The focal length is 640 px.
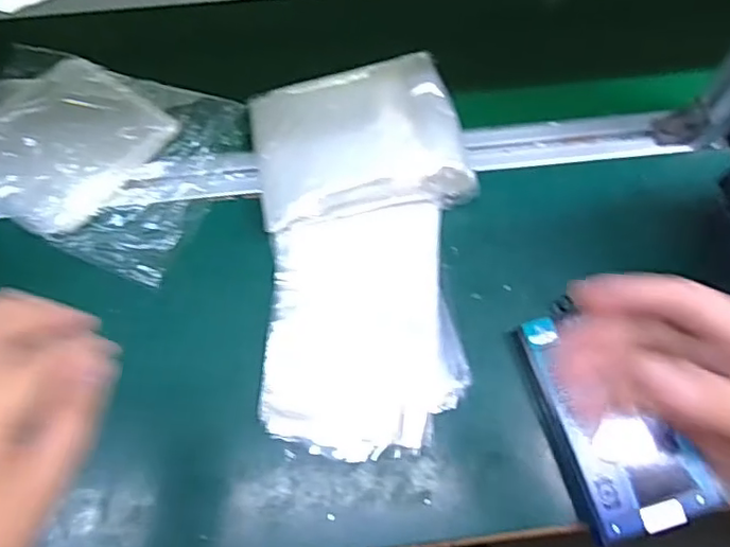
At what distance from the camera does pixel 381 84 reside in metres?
0.56

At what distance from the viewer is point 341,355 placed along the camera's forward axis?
1.658 feet

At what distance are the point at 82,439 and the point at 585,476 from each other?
0.34 metres

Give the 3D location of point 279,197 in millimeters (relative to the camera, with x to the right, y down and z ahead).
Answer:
(-70, -63, 525)

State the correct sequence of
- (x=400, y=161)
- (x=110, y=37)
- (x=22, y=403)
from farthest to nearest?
(x=110, y=37)
(x=400, y=161)
(x=22, y=403)

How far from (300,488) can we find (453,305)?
0.18 metres

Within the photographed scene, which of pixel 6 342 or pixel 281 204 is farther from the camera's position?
pixel 281 204

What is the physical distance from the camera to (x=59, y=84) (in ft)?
1.88

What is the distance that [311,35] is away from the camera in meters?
0.92

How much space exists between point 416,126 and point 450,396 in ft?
0.72

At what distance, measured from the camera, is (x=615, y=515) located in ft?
1.46

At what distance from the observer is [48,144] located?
1.772 ft

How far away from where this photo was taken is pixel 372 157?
0.52m

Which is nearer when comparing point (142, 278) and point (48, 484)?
point (48, 484)

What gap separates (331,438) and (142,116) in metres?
0.31

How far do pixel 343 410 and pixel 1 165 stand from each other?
1.147ft

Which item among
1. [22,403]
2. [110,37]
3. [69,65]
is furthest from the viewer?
[110,37]

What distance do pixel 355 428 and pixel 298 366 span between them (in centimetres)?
6.6

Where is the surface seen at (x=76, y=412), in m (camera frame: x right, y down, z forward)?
(-0.132, 0.064, 0.294)

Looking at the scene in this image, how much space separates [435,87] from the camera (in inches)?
21.43

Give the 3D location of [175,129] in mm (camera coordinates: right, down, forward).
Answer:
(-168, -128, 567)

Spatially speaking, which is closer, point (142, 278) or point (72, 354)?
point (72, 354)

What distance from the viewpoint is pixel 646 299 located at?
0.945 ft
